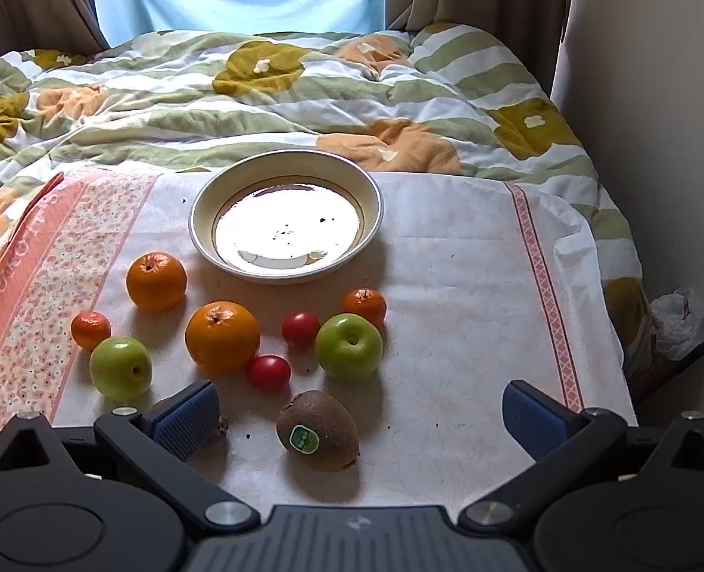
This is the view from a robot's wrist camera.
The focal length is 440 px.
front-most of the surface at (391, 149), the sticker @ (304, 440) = The sticker @ (304, 440).
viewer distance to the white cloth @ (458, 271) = 0.434 m.
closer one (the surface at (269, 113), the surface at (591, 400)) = The surface at (591, 400).
